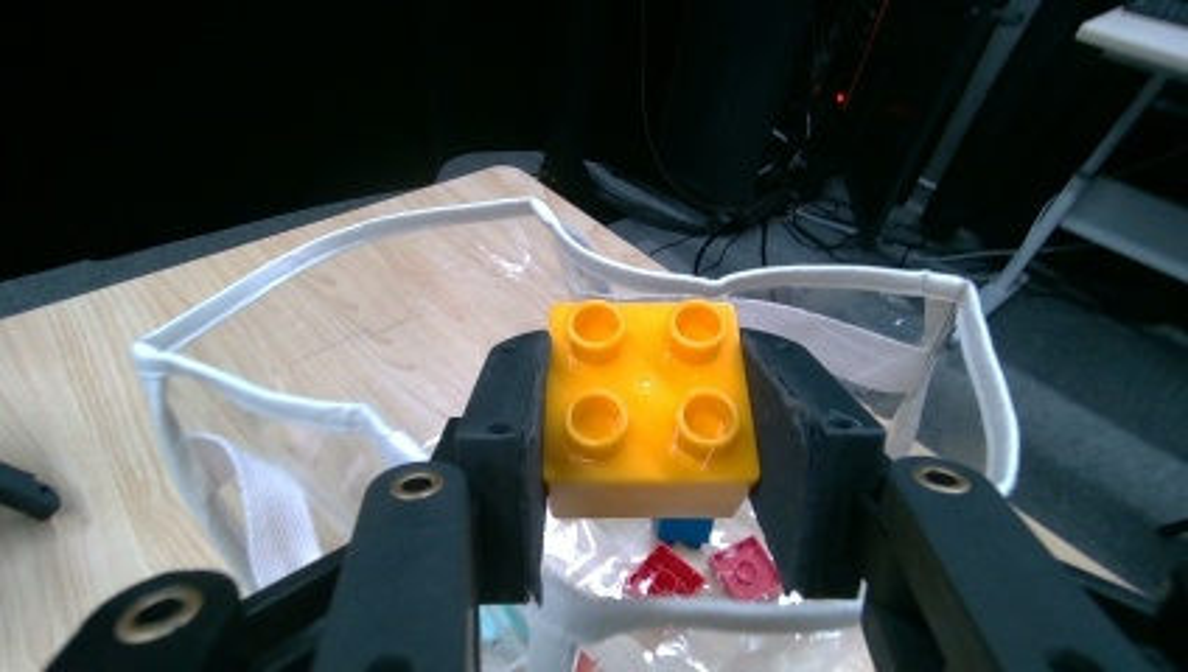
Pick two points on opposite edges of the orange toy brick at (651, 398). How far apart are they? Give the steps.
Real size ~ 3.6 cm
Edges: (651, 303), (651, 516)
Apparent size = 516 - 303 = 213 px
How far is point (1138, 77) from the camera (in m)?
1.41
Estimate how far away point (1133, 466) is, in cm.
130.1
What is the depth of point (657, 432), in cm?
9.2
